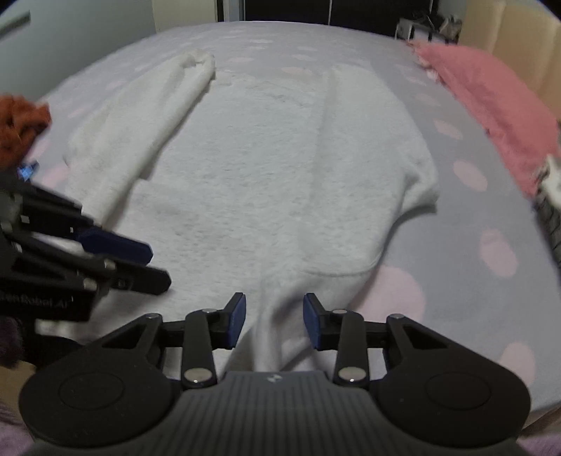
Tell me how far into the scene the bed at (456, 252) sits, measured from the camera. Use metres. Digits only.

0.233

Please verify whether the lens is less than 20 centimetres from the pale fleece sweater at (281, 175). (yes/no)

no

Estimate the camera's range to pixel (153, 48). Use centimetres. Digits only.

82.0

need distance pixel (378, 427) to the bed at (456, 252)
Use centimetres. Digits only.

26.2

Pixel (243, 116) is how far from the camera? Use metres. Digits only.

0.370

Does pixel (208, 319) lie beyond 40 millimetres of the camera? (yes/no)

yes

